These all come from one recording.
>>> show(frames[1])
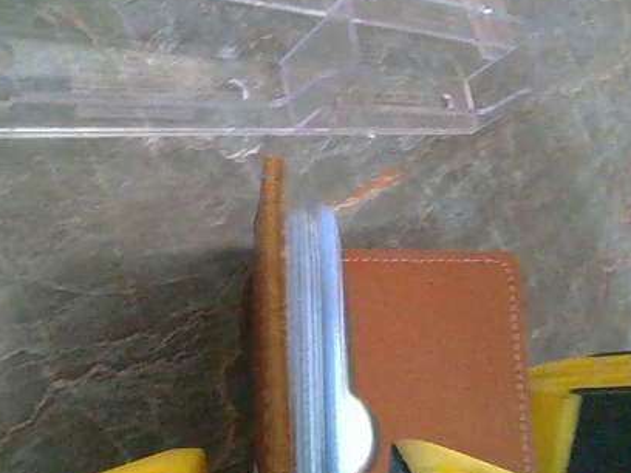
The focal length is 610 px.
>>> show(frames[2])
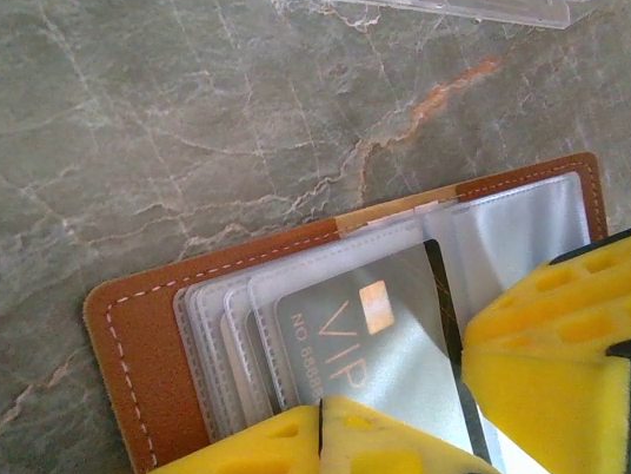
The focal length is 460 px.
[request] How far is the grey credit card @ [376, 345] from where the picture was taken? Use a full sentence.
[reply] The grey credit card @ [376, 345] has a depth from the camera of 10.8 centimeters.
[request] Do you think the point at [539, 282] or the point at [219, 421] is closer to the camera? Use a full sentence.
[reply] Of the two, the point at [539, 282] and the point at [219, 421], the one nearest the camera is the point at [219, 421].
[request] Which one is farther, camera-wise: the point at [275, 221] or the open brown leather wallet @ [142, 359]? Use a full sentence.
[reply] Looking at the point at [275, 221] and the open brown leather wallet @ [142, 359], the one further back is the point at [275, 221].
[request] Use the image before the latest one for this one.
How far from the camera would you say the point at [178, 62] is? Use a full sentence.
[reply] The point at [178, 62] appears at a camera distance of 15.8 centimeters.
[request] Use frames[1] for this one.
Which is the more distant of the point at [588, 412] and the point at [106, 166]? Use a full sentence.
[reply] Between the point at [588, 412] and the point at [106, 166], the greater distance from the camera belongs to the point at [588, 412].
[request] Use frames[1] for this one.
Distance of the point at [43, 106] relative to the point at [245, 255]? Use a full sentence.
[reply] A straight line from the point at [245, 255] to the point at [43, 106] would be 6.1 centimeters long.
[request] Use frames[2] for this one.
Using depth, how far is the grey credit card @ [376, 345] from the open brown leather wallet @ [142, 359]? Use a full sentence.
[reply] The actual distance between the grey credit card @ [376, 345] and the open brown leather wallet @ [142, 359] is close to 5.2 centimeters.
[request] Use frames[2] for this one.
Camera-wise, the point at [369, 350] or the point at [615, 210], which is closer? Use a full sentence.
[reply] Of the point at [369, 350] and the point at [615, 210], the camera is closer to the point at [369, 350].
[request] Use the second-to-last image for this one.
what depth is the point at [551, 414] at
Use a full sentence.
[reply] Looking through the camera, the point at [551, 414] is about 18.8 centimeters away.
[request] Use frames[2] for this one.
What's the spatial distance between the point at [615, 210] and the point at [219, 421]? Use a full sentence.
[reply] The distance of the point at [615, 210] from the point at [219, 421] is about 20.7 centimeters.
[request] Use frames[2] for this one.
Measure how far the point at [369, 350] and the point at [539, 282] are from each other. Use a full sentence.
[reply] The distance separating the point at [369, 350] and the point at [539, 282] is roughly 5.7 centimeters.
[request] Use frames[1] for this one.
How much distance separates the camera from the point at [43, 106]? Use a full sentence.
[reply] Along the camera's viewing axis, the point at [43, 106] is 13.2 centimeters out.
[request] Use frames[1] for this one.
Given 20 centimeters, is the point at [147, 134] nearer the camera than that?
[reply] yes
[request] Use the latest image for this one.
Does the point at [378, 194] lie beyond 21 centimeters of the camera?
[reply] no
